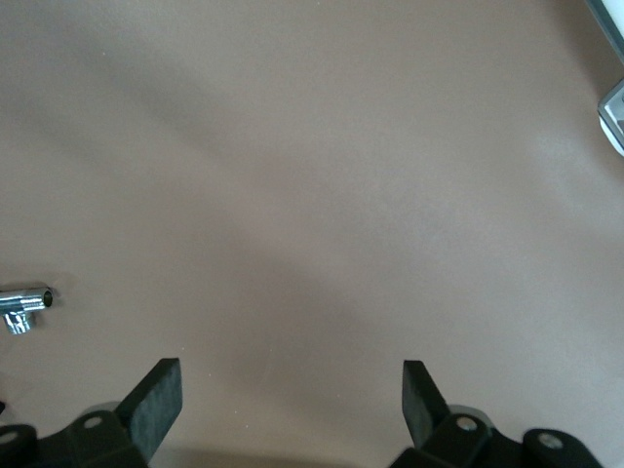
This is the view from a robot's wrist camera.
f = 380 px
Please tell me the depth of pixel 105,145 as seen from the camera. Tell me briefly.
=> The depth of pixel 105,145 is 29.2cm.
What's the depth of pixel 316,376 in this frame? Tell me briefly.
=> The z-distance from the camera to pixel 316,376 is 41.0cm.
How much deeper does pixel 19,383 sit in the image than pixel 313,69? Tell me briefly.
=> The depth of pixel 19,383 exceeds that of pixel 313,69 by 6.8cm.
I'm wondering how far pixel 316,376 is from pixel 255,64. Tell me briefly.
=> The direct distance between pixel 255,64 and pixel 316,376 works out to 31.2cm.
